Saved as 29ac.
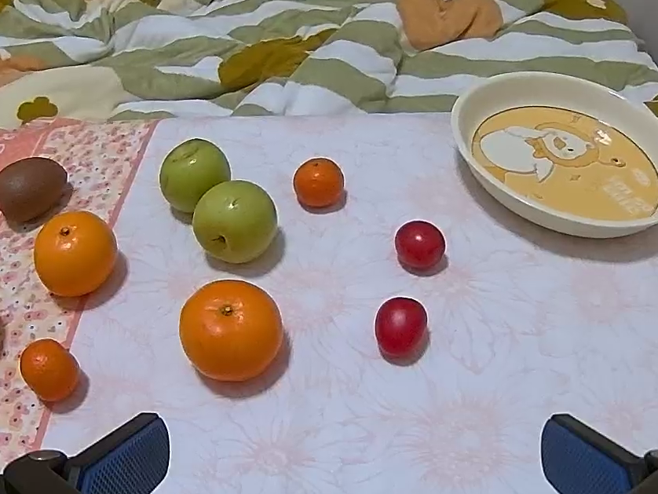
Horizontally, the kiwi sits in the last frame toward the left.
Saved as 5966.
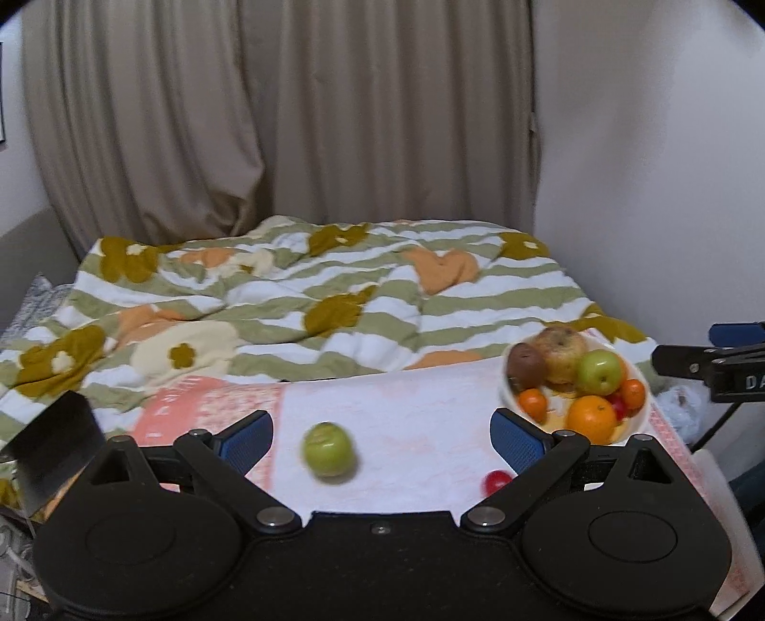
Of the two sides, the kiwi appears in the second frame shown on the right.
